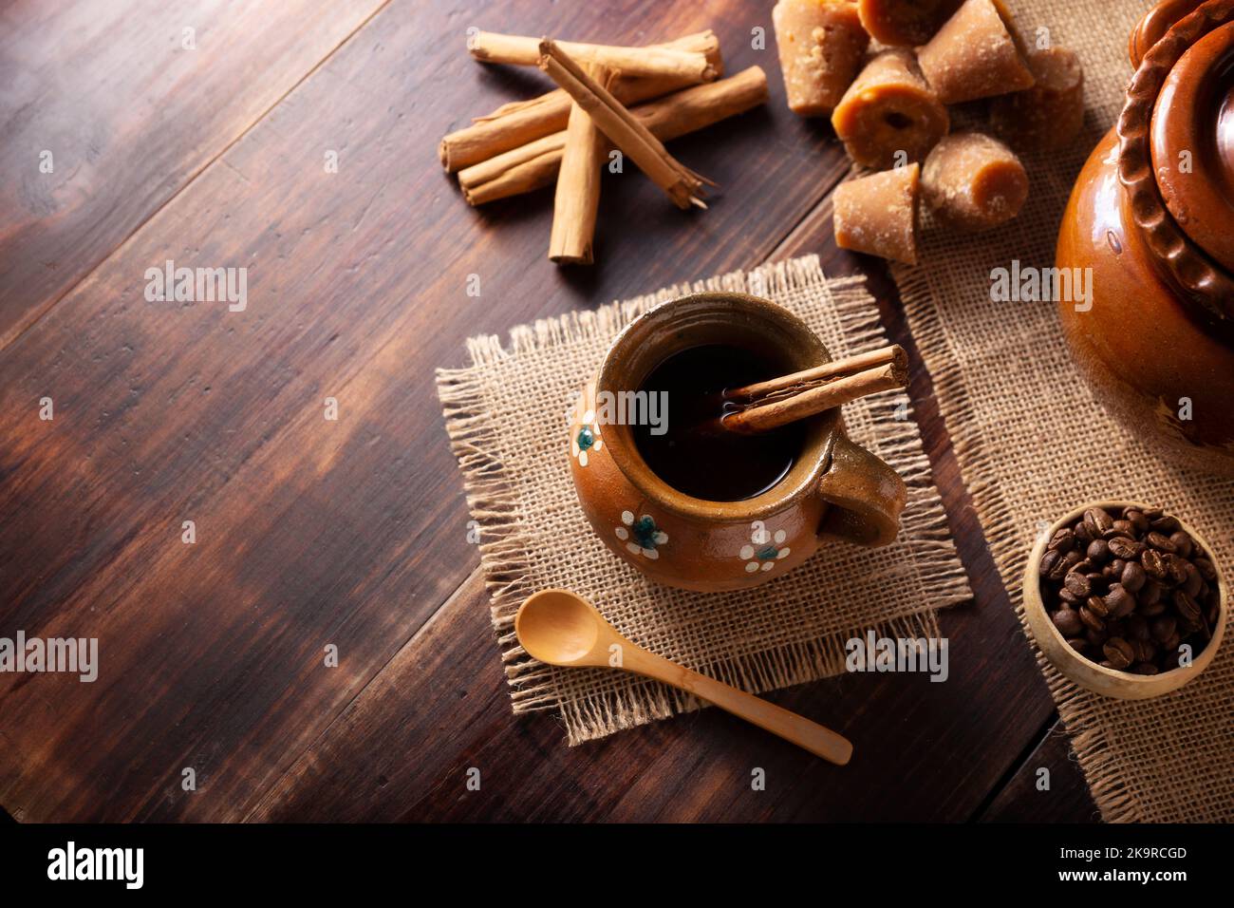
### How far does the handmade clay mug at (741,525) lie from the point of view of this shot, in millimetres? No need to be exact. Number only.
491

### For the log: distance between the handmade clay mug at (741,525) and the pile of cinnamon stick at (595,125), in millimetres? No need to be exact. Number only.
179

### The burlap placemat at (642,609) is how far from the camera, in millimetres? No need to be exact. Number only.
556

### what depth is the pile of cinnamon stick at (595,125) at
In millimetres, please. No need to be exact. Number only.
585

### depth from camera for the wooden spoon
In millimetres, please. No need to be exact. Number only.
542

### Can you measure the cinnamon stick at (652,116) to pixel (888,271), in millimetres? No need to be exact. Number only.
107

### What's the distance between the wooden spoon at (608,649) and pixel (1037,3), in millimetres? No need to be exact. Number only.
302

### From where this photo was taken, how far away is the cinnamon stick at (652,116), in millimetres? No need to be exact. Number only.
597

